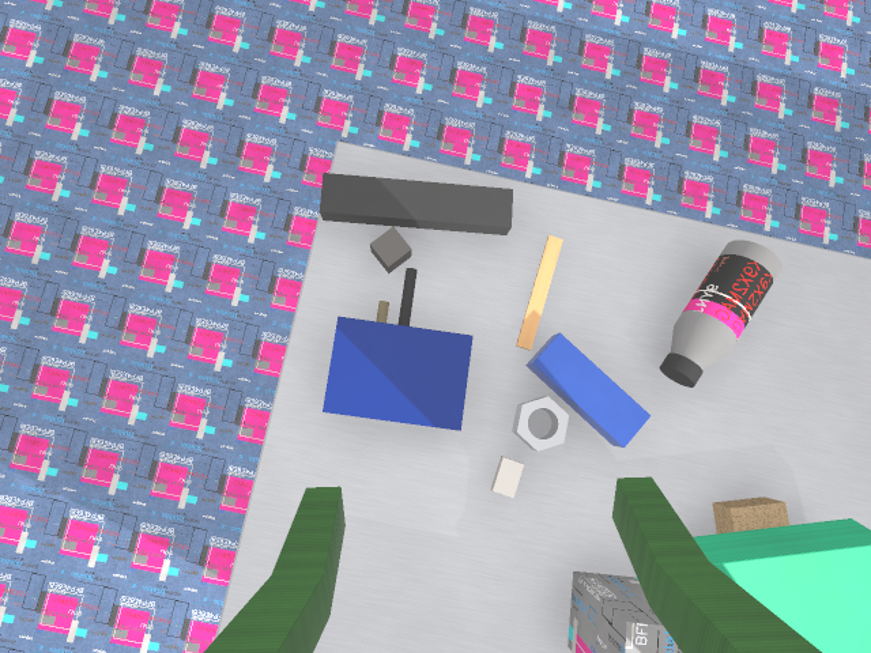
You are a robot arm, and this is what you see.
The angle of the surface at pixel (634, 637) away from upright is 90 degrees.
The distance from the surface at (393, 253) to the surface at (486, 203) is 9 centimetres.
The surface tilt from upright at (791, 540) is 17 degrees.
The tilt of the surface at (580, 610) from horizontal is 90 degrees.
